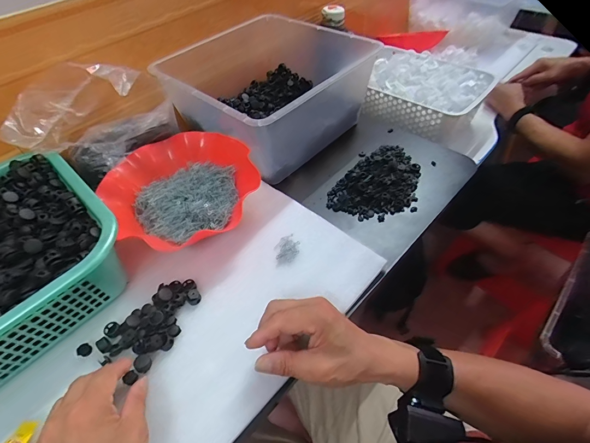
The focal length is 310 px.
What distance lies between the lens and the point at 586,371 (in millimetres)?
440

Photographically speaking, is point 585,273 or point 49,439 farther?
point 585,273

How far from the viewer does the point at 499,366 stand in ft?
1.097

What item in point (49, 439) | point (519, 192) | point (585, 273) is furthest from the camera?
point (519, 192)

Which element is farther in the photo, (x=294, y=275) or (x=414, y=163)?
(x=414, y=163)

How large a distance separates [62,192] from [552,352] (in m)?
0.745

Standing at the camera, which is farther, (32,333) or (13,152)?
(13,152)

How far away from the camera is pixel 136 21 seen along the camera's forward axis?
48.8 cm

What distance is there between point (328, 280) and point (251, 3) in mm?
601

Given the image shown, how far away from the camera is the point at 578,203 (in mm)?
743

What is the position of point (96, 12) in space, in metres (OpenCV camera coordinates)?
(-0.288, -0.304, 0.451)

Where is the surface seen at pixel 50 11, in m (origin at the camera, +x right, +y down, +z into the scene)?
(-0.334, -0.287, 0.425)

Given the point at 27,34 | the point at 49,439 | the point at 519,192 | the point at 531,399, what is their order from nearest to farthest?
the point at 49,439 → the point at 531,399 → the point at 27,34 → the point at 519,192

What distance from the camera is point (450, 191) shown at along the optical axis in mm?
505

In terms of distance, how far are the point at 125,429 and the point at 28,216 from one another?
28.7cm

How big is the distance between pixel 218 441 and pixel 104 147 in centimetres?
40.1

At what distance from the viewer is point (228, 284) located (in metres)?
0.405

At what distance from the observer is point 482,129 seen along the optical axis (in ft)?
2.426

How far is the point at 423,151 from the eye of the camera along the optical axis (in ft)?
1.821

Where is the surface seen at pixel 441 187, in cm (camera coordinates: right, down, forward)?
(23.9, -5.5, 50.6)

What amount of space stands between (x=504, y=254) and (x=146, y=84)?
3.465 ft

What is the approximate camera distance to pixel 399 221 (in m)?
0.461

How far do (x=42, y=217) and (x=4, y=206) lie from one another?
2.55 inches
